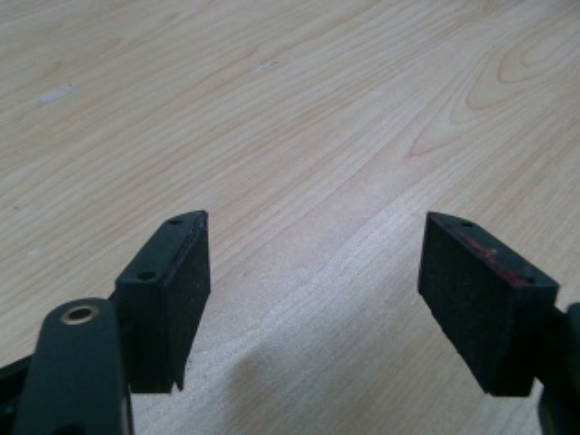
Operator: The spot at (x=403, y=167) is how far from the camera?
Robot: ~16.7 cm.
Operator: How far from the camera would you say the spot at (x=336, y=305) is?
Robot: ~12.9 cm.
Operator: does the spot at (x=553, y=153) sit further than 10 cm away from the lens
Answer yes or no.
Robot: Yes.
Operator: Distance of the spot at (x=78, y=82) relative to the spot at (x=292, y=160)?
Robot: ~15.6 cm.
